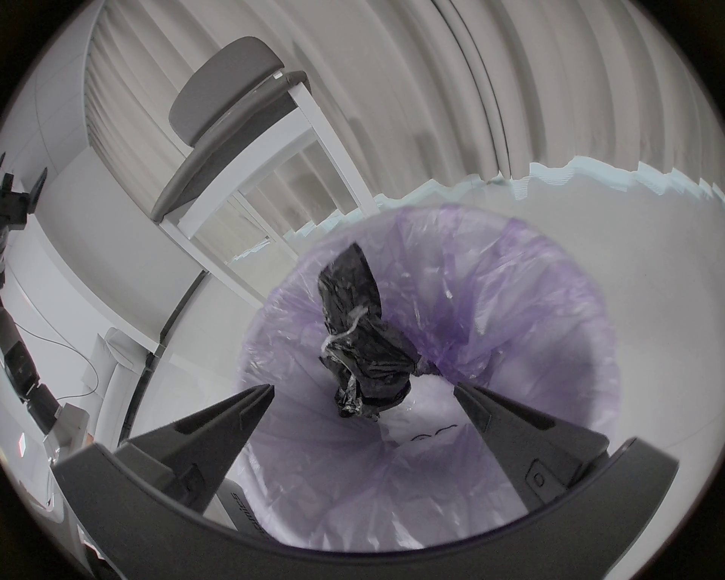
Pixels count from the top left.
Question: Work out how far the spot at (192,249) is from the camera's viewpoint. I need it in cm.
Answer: 31.1

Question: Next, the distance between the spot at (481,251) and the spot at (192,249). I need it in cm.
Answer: 46.5

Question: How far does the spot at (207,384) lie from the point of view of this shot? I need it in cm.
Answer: 62.9

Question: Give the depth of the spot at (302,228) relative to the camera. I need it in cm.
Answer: 104.5

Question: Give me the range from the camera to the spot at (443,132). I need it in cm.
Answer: 43.6

